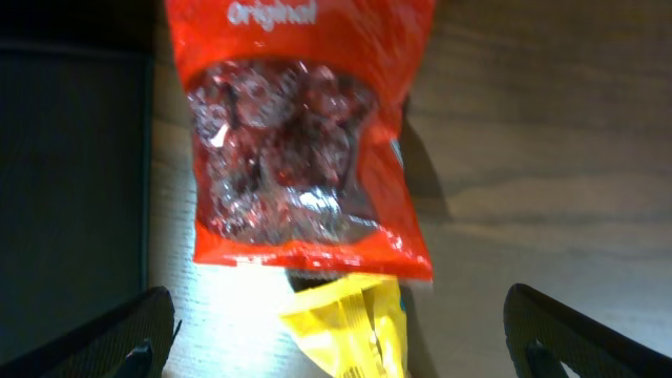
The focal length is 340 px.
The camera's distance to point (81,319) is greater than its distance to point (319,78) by 0.025 metres.
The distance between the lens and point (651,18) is 0.134 metres.
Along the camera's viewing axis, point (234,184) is 0.135 metres out.
